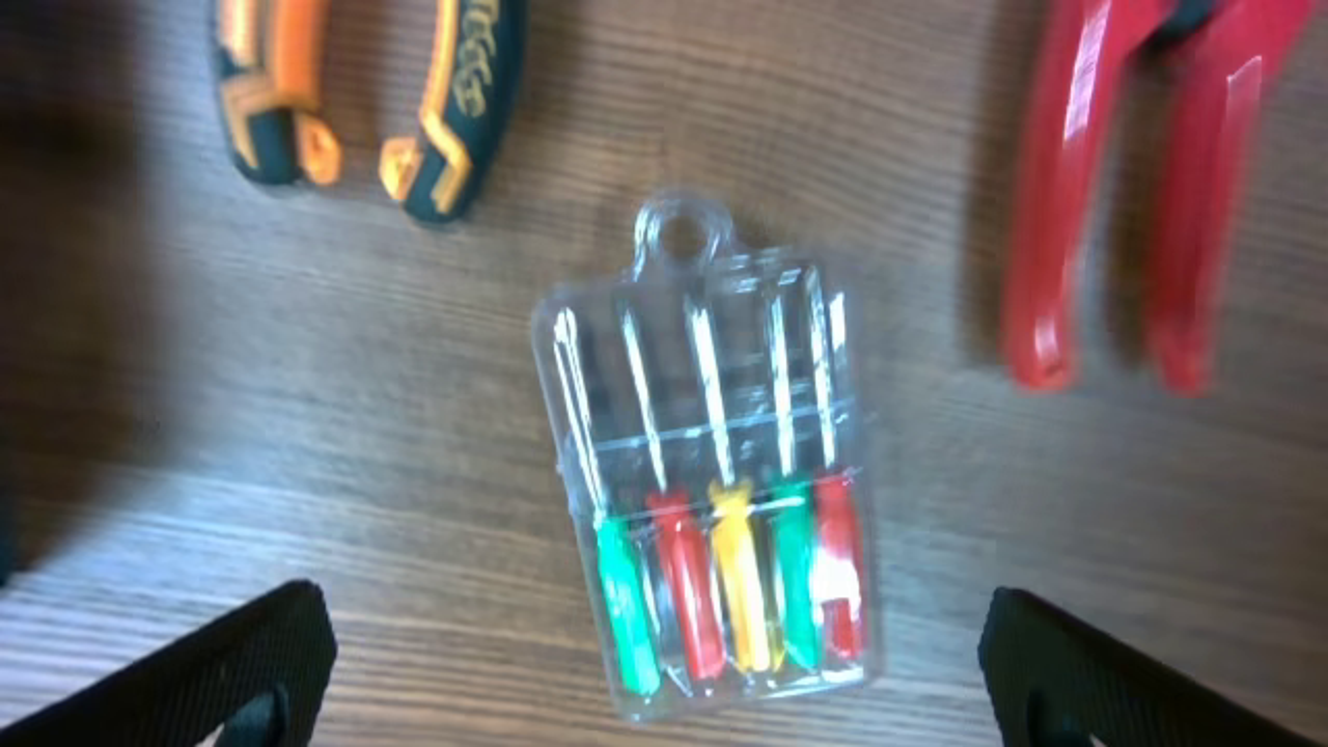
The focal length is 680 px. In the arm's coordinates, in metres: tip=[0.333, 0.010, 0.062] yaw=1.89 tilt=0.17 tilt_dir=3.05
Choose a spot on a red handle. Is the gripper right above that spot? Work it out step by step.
Red handle: at (685, 559)
Going straight down, the gripper lands at: (638, 425)
Gap right in the picture ≈ 0.012 m
Gap up in the picture ≈ -0.037 m
Picture right, in the arm's axes = (cos(yaw), sin(yaw)) = (cos(1.89), sin(1.89)) = (-0.314, 0.949)
Picture up, in the arm's axes = (-sin(yaw), cos(yaw)) = (-0.949, -0.314)
Move = gap right × picture right + gap up × picture up = 0.012 × (-0.314, 0.949) + (-0.037) × (-0.949, -0.314) = (0.031, 0.023) m
Goal = tip + move = (0.333, 0.010) + (0.031, 0.023) = (0.364, 0.033) m
Length of the move = √(0.031² + 0.023²) = 0.039 m
Lined up (within 0.02 m)? 0.039 ≥ 0.02, so no
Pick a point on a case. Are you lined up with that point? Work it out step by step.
Case: at (694, 360)
Going straight down, the gripper lands at: (638, 425)
Gap right in the picture ≈ 0.014 m
Gap up in the picture ≈ 0.017 m
Picture right, in the arm's axes = (cos(yaw), sin(yaw)) = (cos(1.89), sin(1.89)) = (-0.314, 0.949)
Picture up, in the arm's axes = (-sin(yaw), cos(yaw)) = (-0.949, -0.314)
Move = gap right × picture right + gap up × picture up = 0.014 × (-0.314, 0.949) + 0.017 × (-0.949, -0.314) = (-0.021, 0.008) m
Goal = tip + move = (0.333, 0.010) + (-0.021, 0.008) = (0.312, 0.018) m
Length of the move = √((-0.021)² + 0.008²) = 0.022 m
Lined up (within 0.02 m)? 0.022 ≥ 0.02, so no
